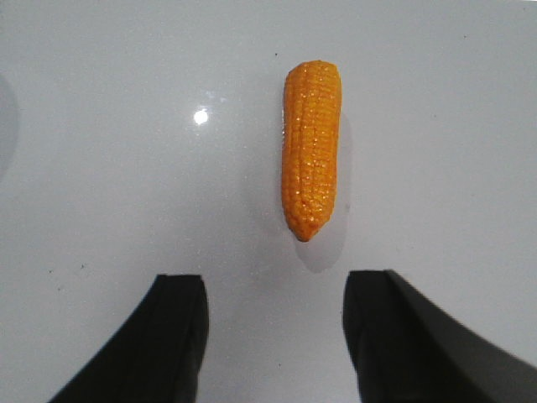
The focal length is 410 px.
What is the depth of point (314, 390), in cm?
26.8
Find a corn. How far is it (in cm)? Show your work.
Pixel: (312, 96)
Opposite edges: (308, 240), (313, 61)
Apparent size = √((313 - 308)² + (240 - 61)²) = 179 px
True size ≈ 13.1 cm
Distance = focal length · true size / apparent size = 410 · 13.1 / 179 = 30.0 cm
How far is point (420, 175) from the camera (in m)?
0.316
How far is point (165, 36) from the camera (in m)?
0.374
